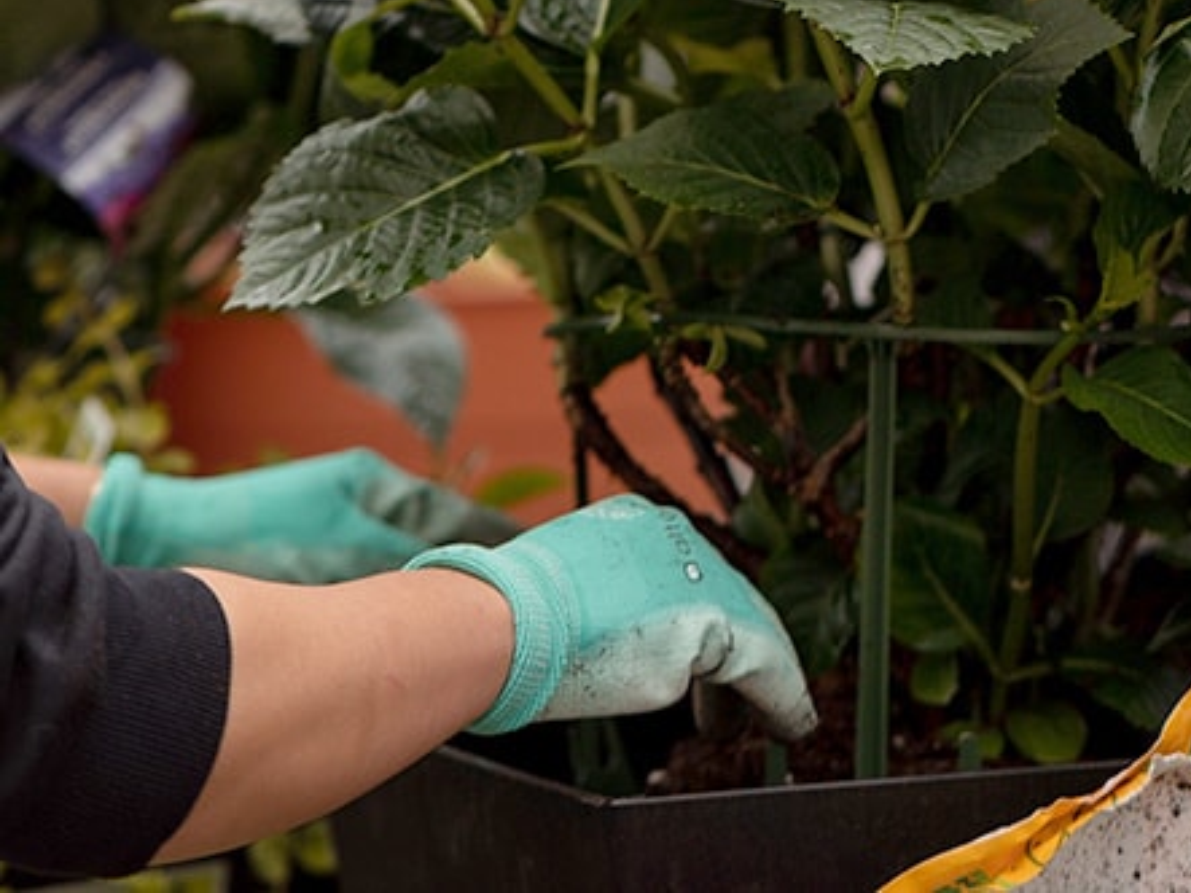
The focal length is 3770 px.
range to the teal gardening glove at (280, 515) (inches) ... 77.0
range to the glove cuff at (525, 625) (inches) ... 58.6
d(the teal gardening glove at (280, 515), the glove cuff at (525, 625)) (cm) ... 49.8
